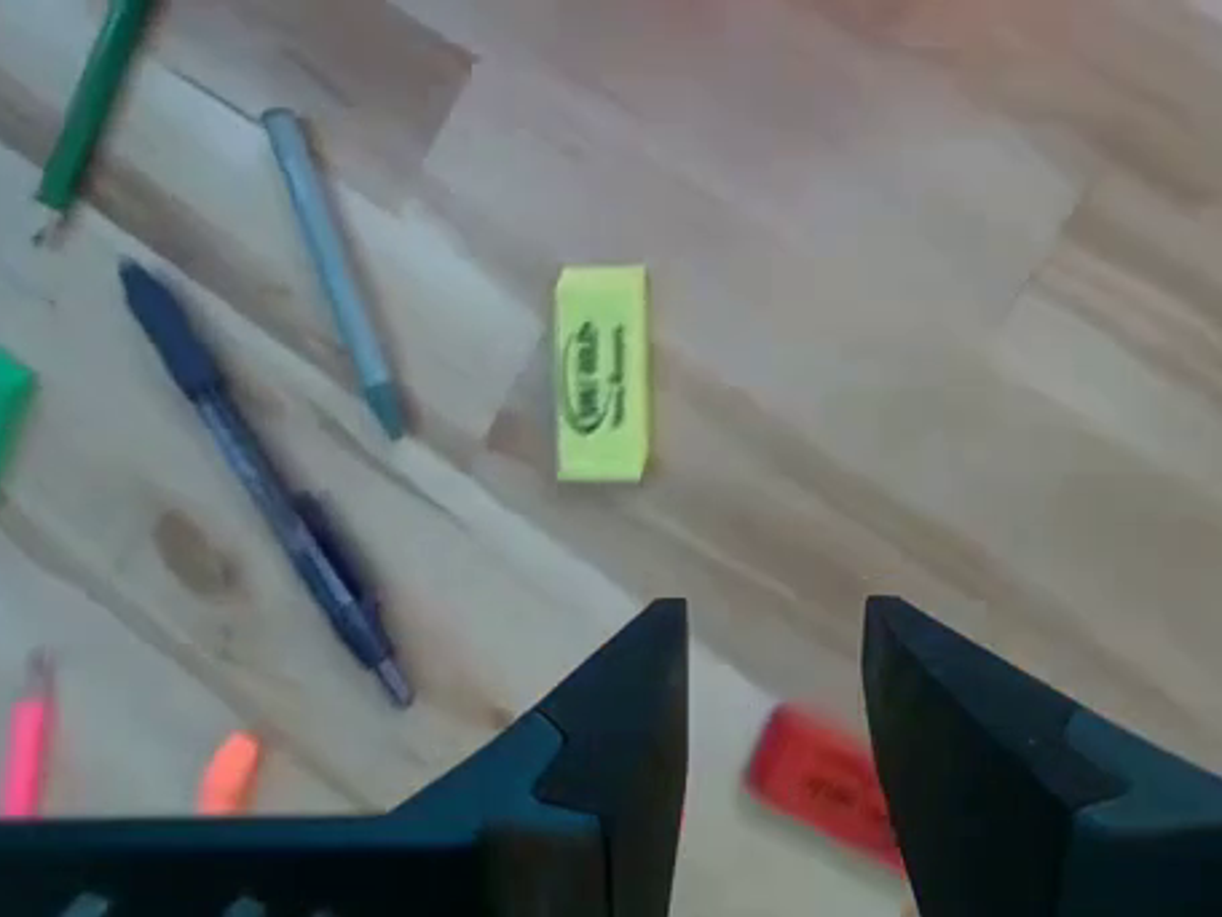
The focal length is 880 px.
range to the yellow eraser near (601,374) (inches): 7.9
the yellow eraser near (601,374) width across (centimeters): 2.3
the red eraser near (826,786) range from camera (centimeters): 19.4
